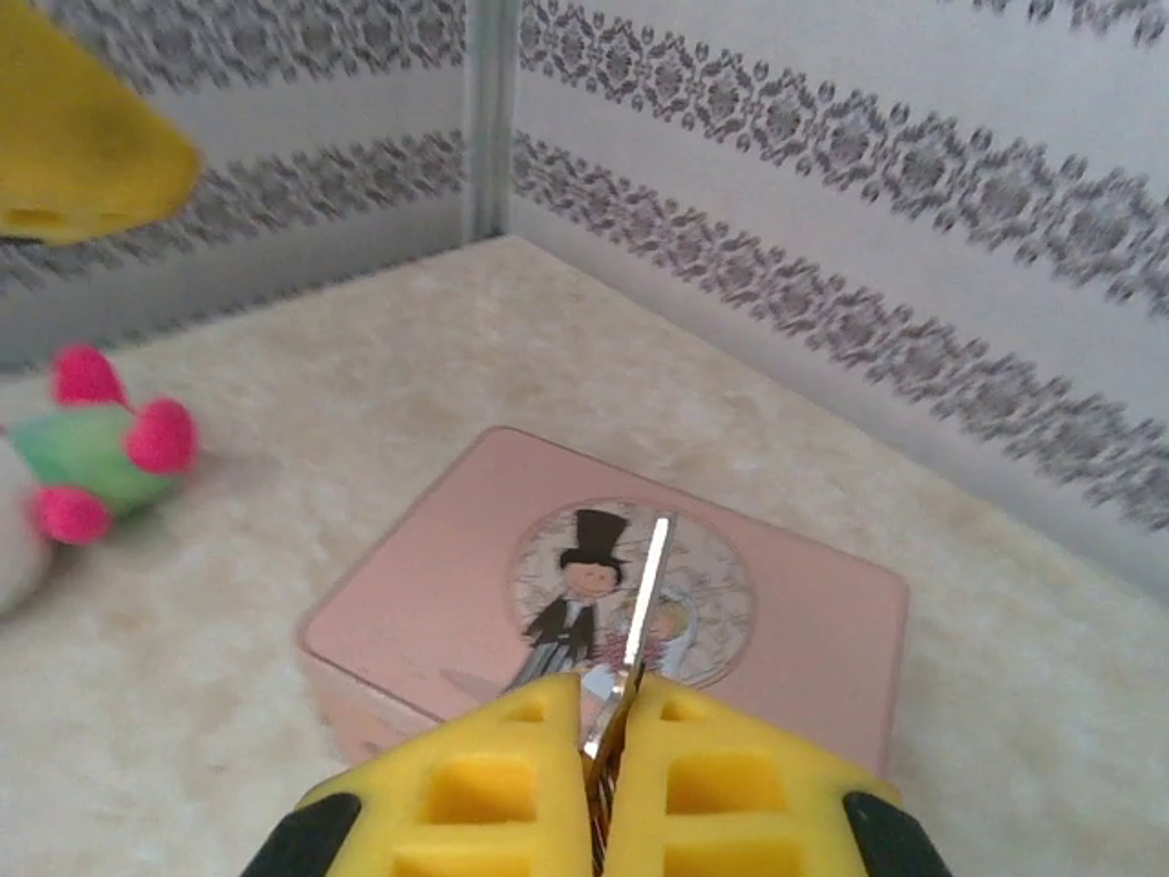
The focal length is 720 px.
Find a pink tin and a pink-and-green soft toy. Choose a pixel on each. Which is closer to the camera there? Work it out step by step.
Pink tin: at (501, 583), depth ≈ 33.3 cm
Pink-and-green soft toy: at (86, 464), depth ≈ 40.8 cm
Depths: 33.3 < 40.8
Answer: pink tin
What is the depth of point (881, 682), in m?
0.31
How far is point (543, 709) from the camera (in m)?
0.08
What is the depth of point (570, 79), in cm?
70.7
